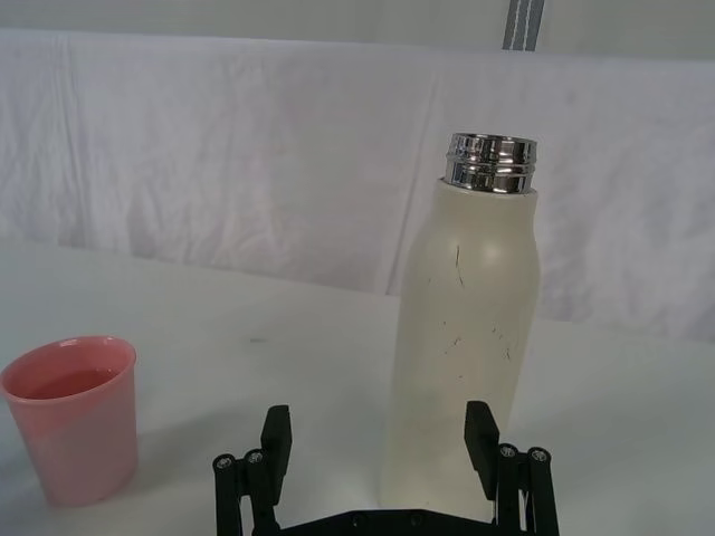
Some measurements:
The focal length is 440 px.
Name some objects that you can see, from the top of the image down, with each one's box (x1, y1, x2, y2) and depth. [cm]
- white cloth: [0, 30, 715, 341], 61.0 cm
- cream water bottle: [381, 133, 540, 518], 20.0 cm
- pink cup: [0, 336, 137, 506], 23.1 cm

